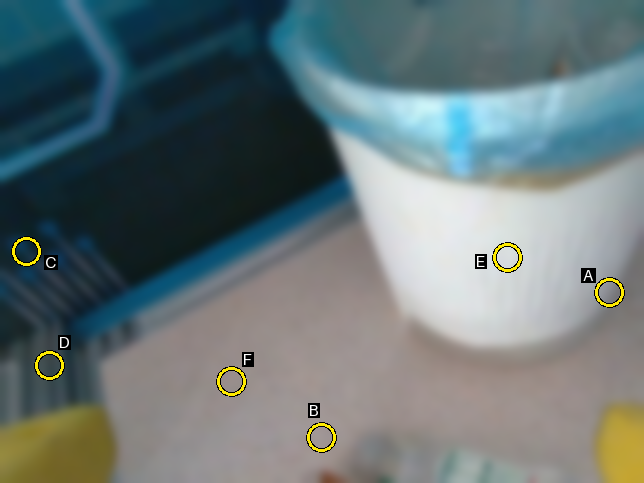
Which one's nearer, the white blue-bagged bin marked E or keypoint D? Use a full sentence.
The nearer to the camera, of the white blue-bagged bin marked E and keypoint D, is the white blue-bagged bin marked E.
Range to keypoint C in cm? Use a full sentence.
Along the camera's viewing axis, keypoint C is 58 cm out.
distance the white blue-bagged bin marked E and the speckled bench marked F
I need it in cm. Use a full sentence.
The straight-line distance between the white blue-bagged bin marked E and the speckled bench marked F is 32 cm.
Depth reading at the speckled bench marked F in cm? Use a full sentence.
From the lens, the speckled bench marked F is about 51 cm away.
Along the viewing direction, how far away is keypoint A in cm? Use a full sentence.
The distance from the camera to keypoint A is 39 cm.
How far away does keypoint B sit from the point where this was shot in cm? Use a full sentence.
From the lens, keypoint B is about 44 cm away.
